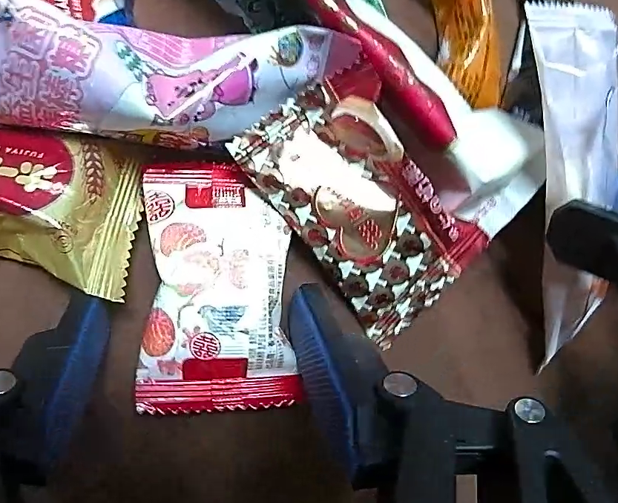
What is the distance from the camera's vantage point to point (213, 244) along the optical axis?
0.469ft

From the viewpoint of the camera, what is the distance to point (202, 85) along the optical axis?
12.9cm

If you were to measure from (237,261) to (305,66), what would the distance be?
6.7 cm

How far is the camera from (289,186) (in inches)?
5.67

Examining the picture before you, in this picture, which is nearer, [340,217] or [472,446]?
[472,446]

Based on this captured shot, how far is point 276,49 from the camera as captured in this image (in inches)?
5.23

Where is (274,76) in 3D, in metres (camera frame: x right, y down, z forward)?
(-0.010, -0.055, 0.137)

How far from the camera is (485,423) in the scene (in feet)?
0.26

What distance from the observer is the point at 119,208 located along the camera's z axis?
140 millimetres

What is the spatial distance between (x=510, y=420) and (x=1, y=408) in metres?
0.09

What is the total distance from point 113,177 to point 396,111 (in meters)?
0.10

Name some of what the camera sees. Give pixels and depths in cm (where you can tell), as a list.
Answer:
- gold-starred wrapper [354,224]
- red-and-white strawberry packet [214,283]: 14.1 cm

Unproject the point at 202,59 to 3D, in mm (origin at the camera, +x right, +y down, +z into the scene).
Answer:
(-32, -60, 130)

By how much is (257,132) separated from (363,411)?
9.6 cm

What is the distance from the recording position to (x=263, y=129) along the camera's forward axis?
14.3 cm

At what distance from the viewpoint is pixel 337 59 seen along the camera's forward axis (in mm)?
142
